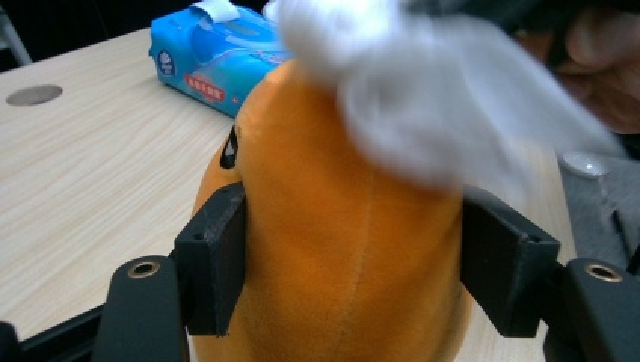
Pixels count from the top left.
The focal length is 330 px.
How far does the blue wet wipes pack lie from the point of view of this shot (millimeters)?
The depth is 299 millimetres.
